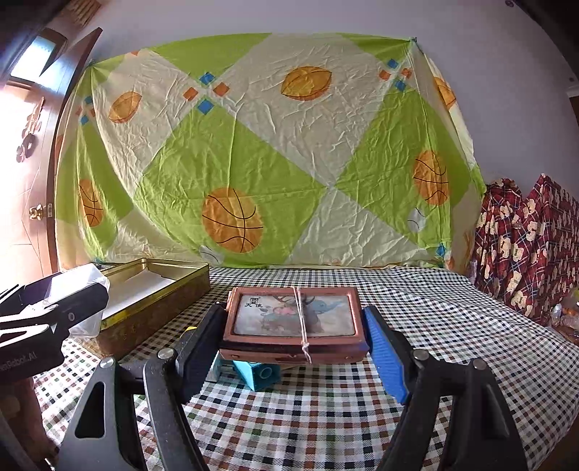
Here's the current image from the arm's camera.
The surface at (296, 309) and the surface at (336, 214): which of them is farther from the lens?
The surface at (336, 214).

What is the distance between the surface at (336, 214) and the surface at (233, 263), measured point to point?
28.7 centimetres.

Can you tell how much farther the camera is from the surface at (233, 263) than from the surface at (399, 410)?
42.5 centimetres.

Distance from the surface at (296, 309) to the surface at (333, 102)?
56.2 centimetres.

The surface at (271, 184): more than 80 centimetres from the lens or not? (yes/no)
No.

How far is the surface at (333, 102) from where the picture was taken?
48.0 centimetres.

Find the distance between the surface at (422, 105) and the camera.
48.0 centimetres.

